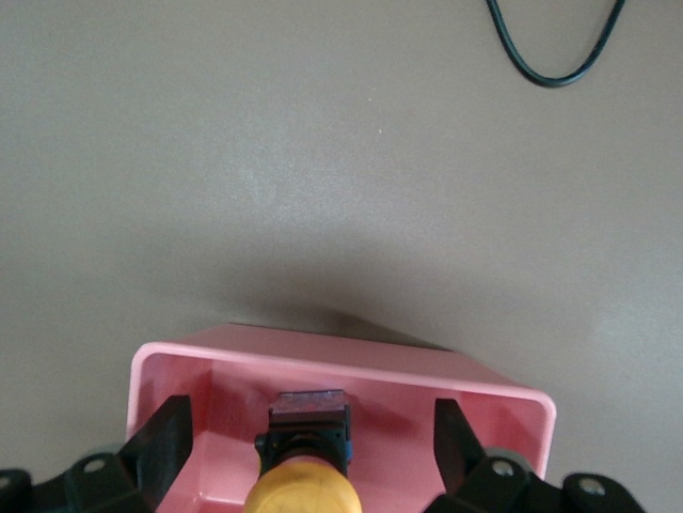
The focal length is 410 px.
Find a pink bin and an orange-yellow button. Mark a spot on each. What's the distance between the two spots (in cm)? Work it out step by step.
Pink bin: pixel (352, 369), depth: about 14.4 cm
Orange-yellow button: pixel (301, 486), depth: about 12.8 cm
Offset in the image plane: about 3.7 cm
Depth offset = 14.4 - 12.8 = 1.6 cm
Distance = sqrt(offset in the image plane^2 + depth offset^2) = sqrt(3.7^2 + 1.6^2) = 4.0 cm
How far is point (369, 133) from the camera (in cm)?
20.4
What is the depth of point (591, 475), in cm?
9.9
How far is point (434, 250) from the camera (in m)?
0.209
